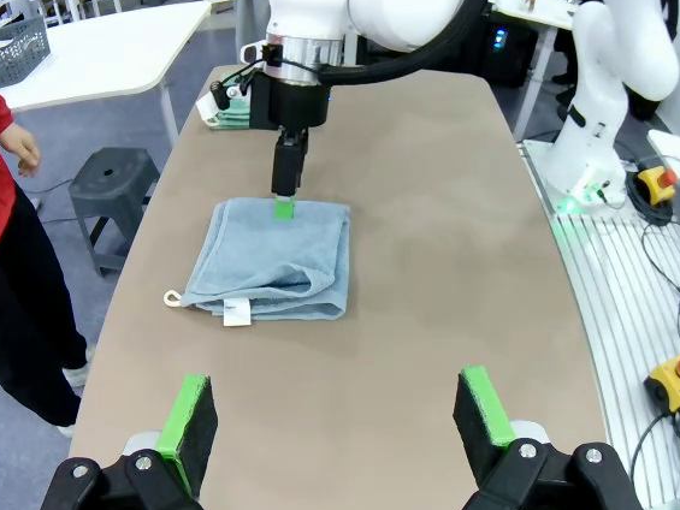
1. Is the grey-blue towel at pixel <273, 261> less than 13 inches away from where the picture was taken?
No.
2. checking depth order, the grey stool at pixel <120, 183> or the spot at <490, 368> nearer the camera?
spot at <490, 368>
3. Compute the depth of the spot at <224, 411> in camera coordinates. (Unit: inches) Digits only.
16.5
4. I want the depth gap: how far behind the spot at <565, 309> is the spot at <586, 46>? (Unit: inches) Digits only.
5.7
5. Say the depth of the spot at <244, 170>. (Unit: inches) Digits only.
25.9
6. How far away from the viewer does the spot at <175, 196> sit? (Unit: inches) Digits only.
24.4
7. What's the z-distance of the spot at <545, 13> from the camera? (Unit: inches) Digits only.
62.6
